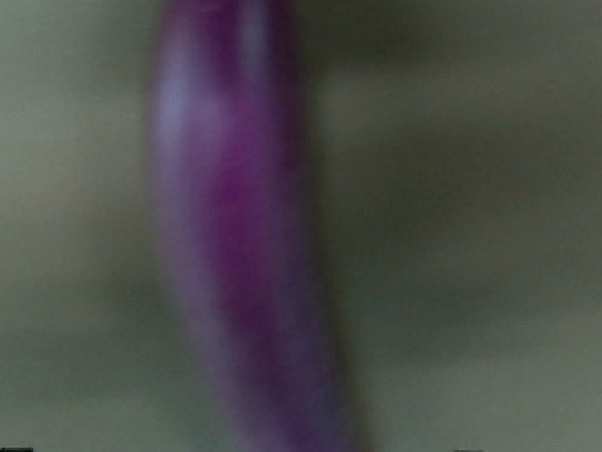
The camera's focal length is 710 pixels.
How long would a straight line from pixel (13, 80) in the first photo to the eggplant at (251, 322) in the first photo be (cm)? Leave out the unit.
9.4
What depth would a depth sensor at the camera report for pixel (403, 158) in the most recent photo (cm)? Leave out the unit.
20.8
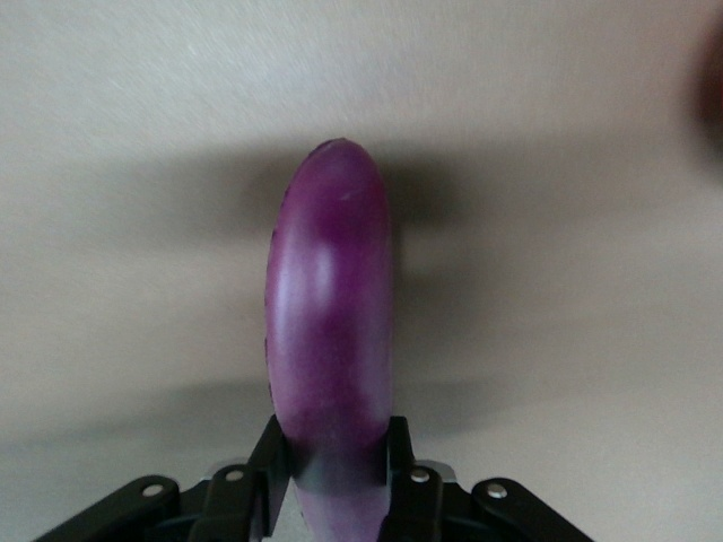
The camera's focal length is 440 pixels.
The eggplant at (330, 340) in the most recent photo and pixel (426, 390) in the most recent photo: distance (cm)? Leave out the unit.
7.2
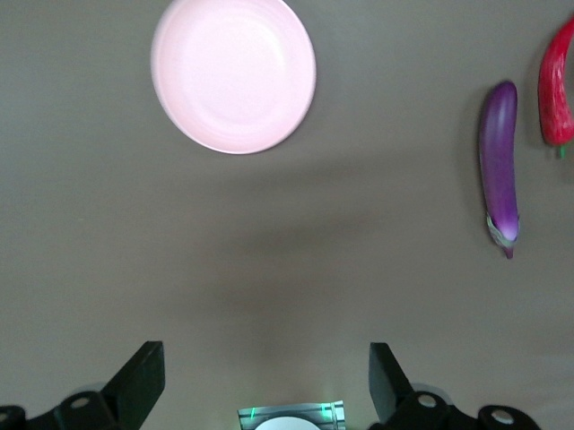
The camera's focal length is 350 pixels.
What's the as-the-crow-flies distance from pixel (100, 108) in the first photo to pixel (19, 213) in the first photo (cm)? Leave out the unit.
4.2
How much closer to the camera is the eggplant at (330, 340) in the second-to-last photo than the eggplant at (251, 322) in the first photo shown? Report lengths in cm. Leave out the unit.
8.1
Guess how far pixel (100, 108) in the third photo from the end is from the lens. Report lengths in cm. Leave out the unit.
19.5
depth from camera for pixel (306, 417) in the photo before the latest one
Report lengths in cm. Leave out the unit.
12.8
